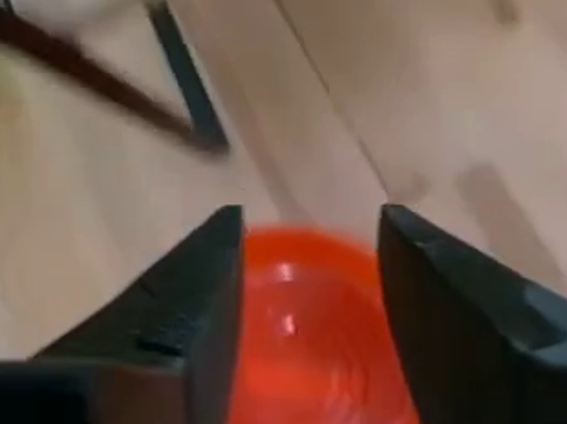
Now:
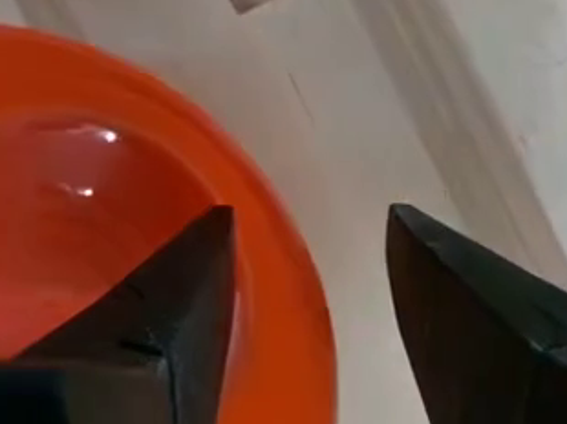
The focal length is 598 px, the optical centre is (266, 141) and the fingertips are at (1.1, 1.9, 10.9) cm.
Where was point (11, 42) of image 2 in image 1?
[267, 233]
